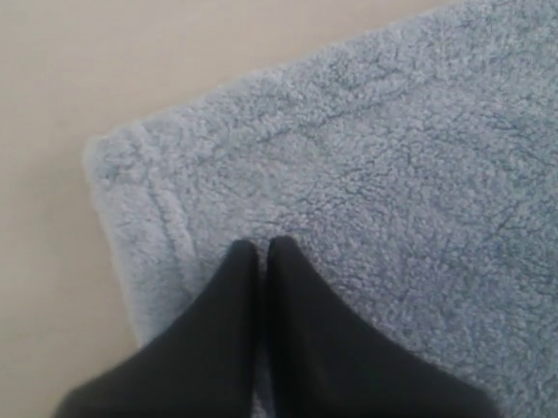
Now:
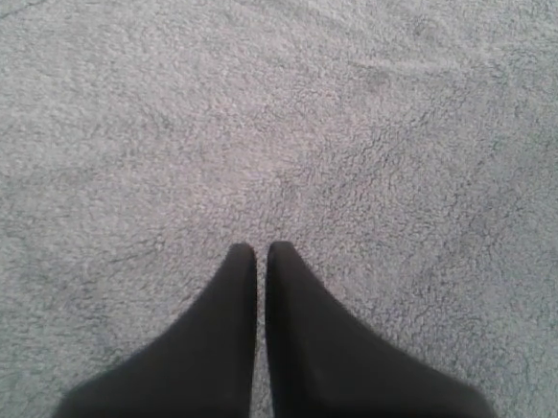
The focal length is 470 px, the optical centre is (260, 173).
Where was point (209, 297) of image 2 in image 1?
on the gripper
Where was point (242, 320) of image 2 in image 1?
on the gripper
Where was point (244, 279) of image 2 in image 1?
on the gripper
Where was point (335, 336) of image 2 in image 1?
on the gripper
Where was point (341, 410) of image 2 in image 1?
on the gripper
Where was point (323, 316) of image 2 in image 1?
on the gripper
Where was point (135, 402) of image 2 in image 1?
on the gripper
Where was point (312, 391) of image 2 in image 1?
on the gripper
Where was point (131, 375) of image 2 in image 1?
on the gripper
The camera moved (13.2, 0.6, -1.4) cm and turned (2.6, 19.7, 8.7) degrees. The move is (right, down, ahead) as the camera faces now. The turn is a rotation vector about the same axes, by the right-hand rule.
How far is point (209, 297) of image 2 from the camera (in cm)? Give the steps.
Same point in image 1: it moves with the camera, so can't triangulate
Depth ~ 8.7 cm
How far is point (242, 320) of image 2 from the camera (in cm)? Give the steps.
Same point in image 1: it moves with the camera, so can't triangulate
Depth ~ 7.9 cm
